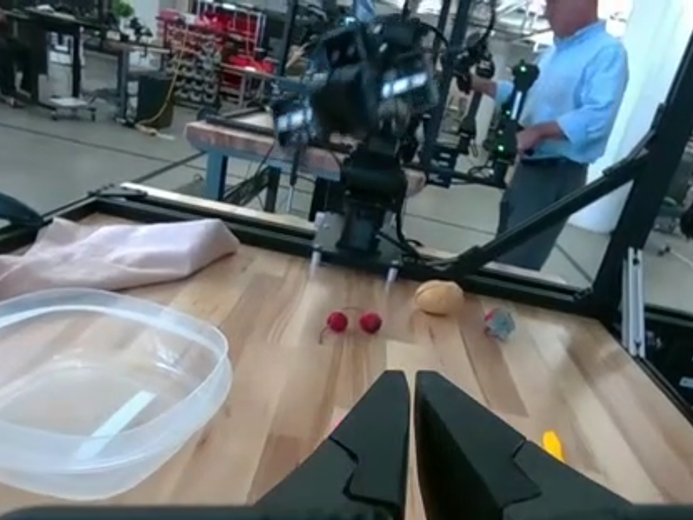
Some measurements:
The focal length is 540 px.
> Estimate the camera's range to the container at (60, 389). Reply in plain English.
The container at (60, 389) has a depth from the camera of 38.2 centimetres.
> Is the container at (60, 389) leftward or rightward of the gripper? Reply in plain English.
Relative to the end effector, the container at (60, 389) falls on the left.
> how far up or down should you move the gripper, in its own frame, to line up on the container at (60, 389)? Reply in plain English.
The gripper's vertical error to the container at (60, 389), expressed in its own frame, is 13.1 centimetres down.
